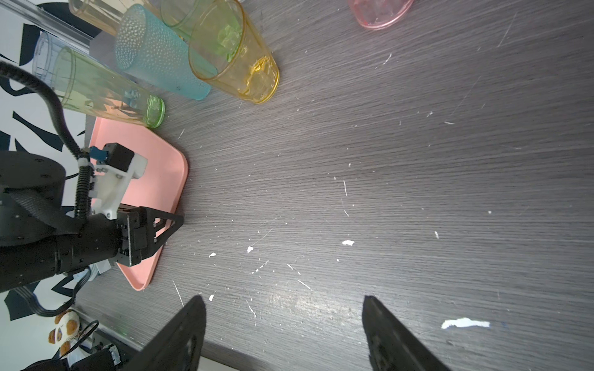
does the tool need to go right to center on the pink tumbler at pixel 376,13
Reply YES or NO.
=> YES
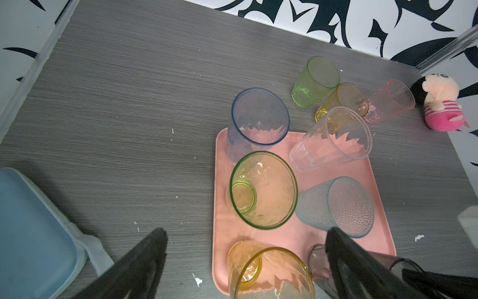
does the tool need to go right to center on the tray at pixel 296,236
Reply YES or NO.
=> YES
